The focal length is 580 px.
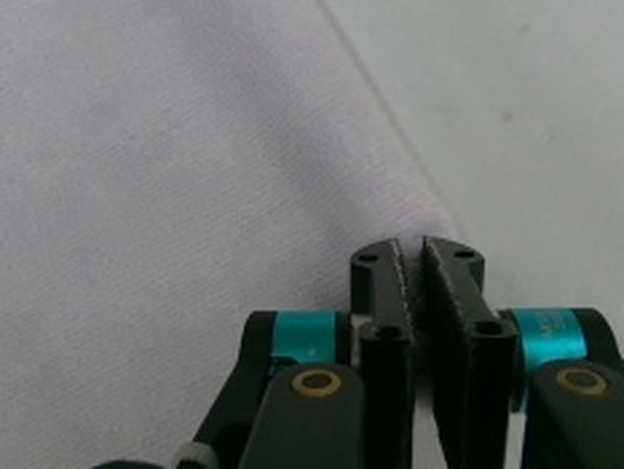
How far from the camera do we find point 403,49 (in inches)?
4.86

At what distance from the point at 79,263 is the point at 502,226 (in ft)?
0.286

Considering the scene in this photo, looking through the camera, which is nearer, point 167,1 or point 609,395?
point 609,395

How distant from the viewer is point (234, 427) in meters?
0.074

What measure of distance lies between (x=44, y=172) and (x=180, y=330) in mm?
45

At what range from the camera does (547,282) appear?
0.373 ft

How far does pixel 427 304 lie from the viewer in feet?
0.314

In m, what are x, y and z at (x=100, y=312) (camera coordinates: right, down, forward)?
(-0.043, 0.016, 0.122)

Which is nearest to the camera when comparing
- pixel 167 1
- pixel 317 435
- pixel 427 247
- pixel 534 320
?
pixel 317 435

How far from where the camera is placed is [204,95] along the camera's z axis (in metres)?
0.126

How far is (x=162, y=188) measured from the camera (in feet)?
0.407

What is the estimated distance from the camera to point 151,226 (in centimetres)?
12.3

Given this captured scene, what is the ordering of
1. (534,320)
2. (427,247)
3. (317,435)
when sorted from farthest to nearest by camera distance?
(427,247) > (534,320) > (317,435)

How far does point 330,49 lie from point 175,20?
0.034m

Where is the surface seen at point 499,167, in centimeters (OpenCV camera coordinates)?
(3.8, -1.4, 11.8)

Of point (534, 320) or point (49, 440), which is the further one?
point (49, 440)

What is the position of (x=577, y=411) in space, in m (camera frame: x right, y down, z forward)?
(0.030, 0.020, 0.063)

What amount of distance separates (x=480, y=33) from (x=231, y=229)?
66 mm

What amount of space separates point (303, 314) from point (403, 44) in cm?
6.6

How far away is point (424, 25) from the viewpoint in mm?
124

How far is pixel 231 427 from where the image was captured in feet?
0.241

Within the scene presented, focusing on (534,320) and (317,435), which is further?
(534,320)
